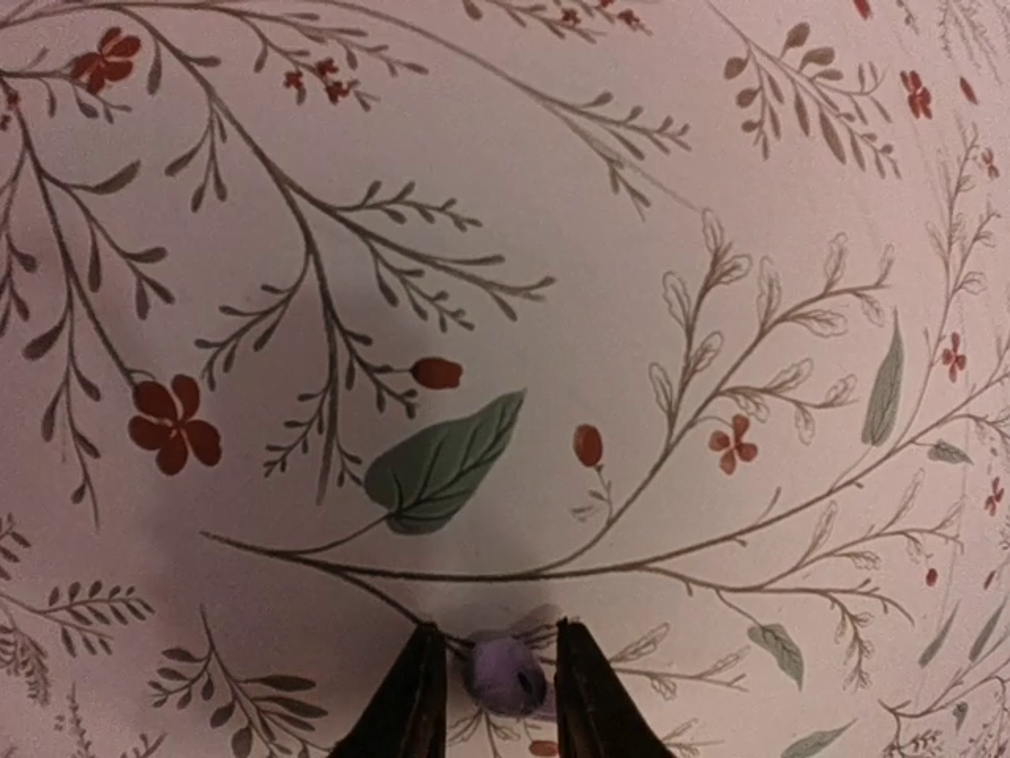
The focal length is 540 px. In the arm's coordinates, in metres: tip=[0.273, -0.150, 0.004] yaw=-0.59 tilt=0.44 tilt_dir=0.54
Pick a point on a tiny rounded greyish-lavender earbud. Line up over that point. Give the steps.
Tiny rounded greyish-lavender earbud: pixel (502, 675)
Going straight down, the gripper lands at: (501, 642)
Offset right in the image ≈ -0.001 m
Offset up in the image ≈ -0.006 m
Image right, in the arm's axes = (cos(yaw), sin(yaw)) = (cos(-0.59), sin(-0.59)) = (0.831, -0.556)
Image up, in the arm's axes = (-sin(yaw), cos(yaw)) = (0.556, 0.831)
Move = offset right × image right + offset up × image up = -0.001 × (0.831, -0.556) + (-0.006) × (0.556, 0.831) = (-0.004, -0.004) m
Target = tip + move = (0.273, -0.150) + (-0.004, -0.004) = (0.269, -0.154) m
Length of the move = √((-0.004)² + (-0.004)²) = 0.006 m
Lined up before the move (within 0.02 m)? 0.006 < 0.02, so yes
